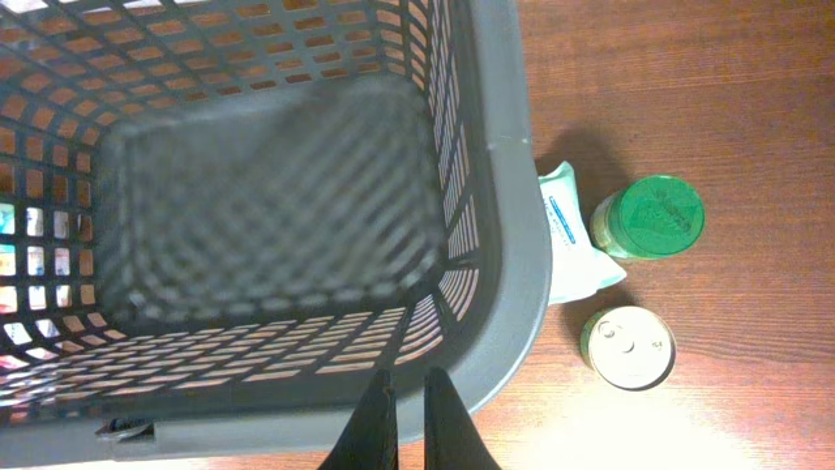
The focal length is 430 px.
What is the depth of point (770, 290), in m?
0.398
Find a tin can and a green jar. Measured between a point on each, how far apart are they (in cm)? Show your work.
Tin can: pixel (628, 341), depth ~ 37.6 cm
Green jar: pixel (647, 221), depth ~ 33.7 cm
Gap in the image plane ~ 10.6 cm
Depth gap = 37.6 - 33.7 = 3.9 cm
Total distance = sqrt(gap in the image plane**2 + depth gap**2) = sqrt(10.6**2 + 3.9**2) = 11.3 cm
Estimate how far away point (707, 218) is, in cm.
41.0
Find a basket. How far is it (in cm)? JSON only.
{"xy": [274, 229], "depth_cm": 42.6}
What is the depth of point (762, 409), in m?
0.388
